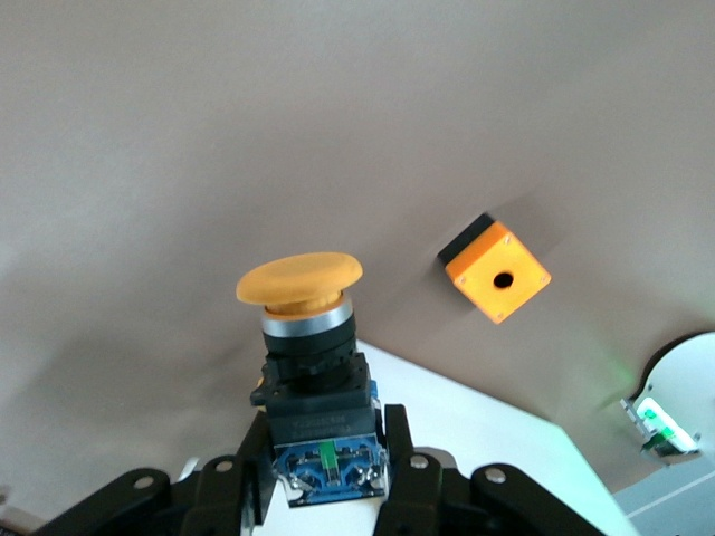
Pixel (x=461, y=346) vs the yellow button at (x=301, y=283): how much deeper into the scene is the first? I need it in centimeters. Answer can't see it if you can't see it.
42 centimetres.

Estimate the real-world distance between pixel (x=638, y=481) and pixel (x=421, y=264). I need it in centimeters.
59 centimetres.

How far apart are pixel (x=551, y=333) and pixel (x=335, y=422) in real space, point to point? I need it in centimeters.
50 centimetres.

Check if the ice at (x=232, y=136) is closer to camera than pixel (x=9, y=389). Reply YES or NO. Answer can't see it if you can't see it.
can't see it

